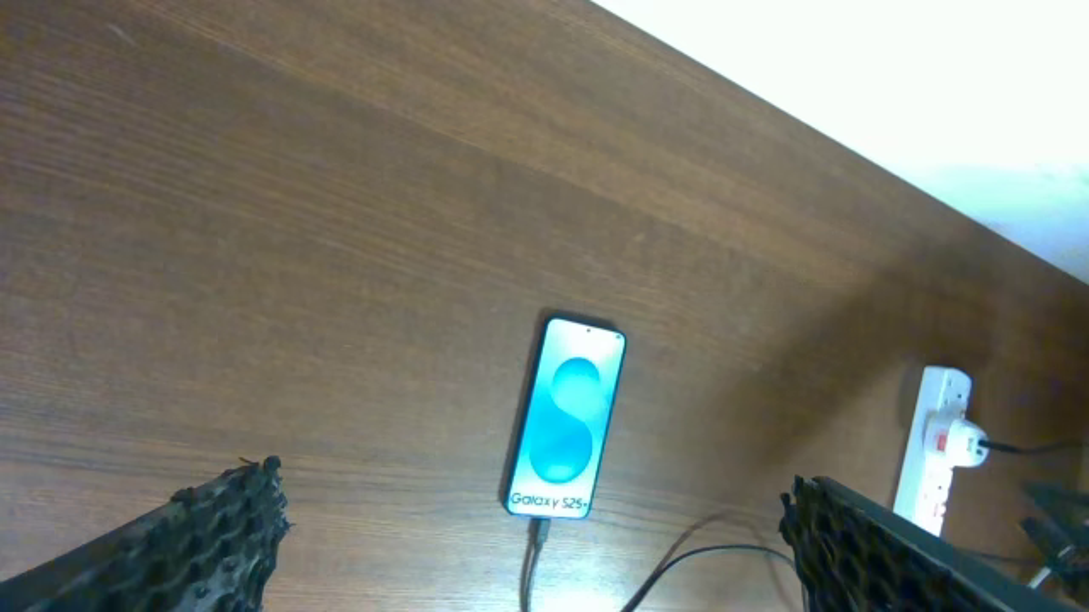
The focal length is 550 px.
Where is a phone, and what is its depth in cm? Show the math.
Location: (581, 354)
Edges: (544, 515), (586, 324)
Size in the image = √((586 - 544)² + (515 - 324)²) = 196 px
Real size ≈ 15.6 cm
Distance from the camera = focal length · real size / size in the image = 550 · 15.6 / 196 = 43.8 cm
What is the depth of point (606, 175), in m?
0.462
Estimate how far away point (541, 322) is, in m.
0.441
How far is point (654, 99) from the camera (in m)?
0.479
